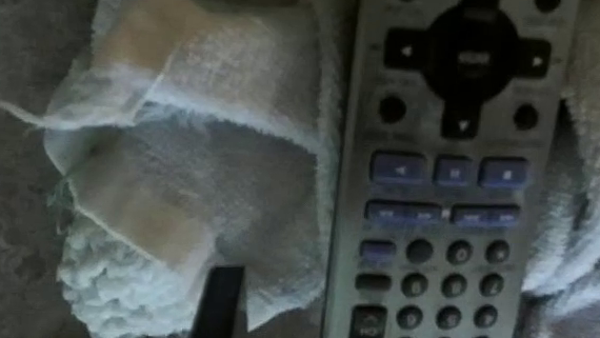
At which pixel can you see the remote control, and how far away, in centimetres?
(465, 67), 17.2 cm
How far from the spot at pixel (234, 286) is the spot at pixel (501, 95)?
Best guess: 7.7 cm.
What's the camera depth reading for the spot at pixel (477, 234)?
18.5 cm.
